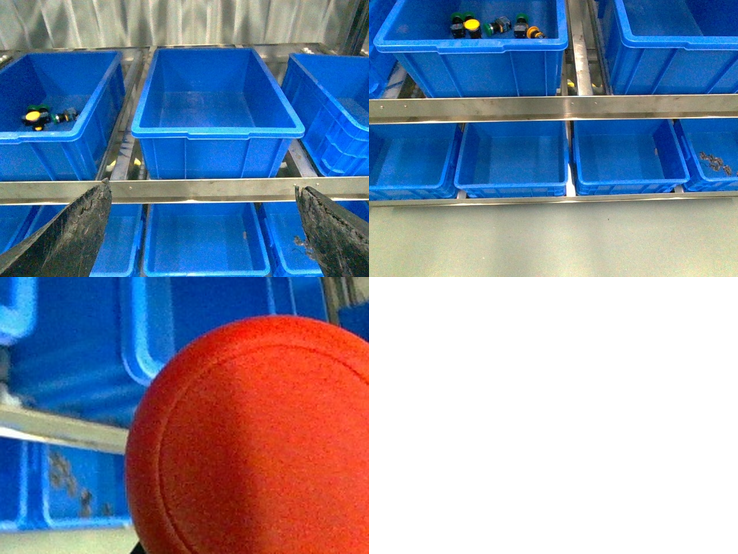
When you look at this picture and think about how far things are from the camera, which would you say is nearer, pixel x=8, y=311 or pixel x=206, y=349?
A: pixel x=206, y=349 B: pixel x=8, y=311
A
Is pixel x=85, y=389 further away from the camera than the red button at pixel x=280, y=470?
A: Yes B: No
A
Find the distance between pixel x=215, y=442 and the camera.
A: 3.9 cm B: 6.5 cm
B
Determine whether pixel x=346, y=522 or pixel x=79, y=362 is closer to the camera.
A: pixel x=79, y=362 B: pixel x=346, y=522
B
